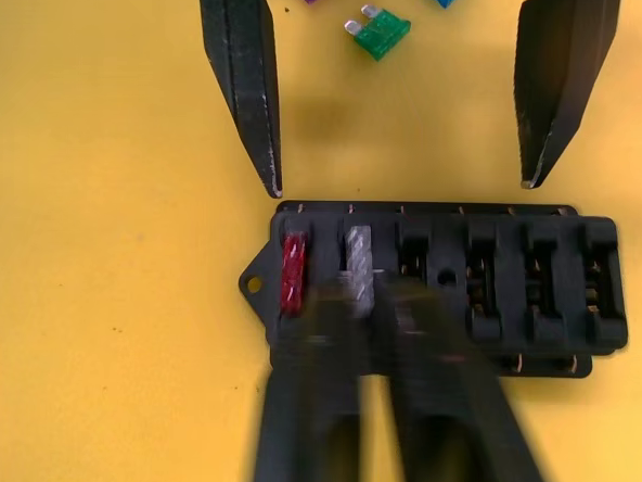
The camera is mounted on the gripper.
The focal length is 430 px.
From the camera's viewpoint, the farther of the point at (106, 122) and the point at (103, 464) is the point at (106, 122).
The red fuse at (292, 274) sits 10.1 cm from the camera.
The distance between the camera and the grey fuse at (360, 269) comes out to 10.4 cm.
